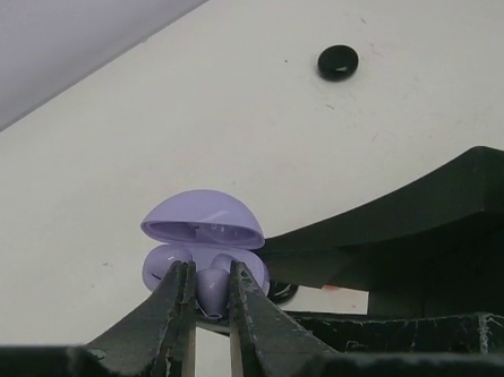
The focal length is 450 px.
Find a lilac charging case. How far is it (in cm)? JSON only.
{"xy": [206, 226], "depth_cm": 16.4}
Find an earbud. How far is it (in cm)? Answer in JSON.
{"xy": [163, 255], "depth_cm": 16.7}
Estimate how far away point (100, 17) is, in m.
0.633
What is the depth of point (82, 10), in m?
0.612
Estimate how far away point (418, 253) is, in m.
0.146
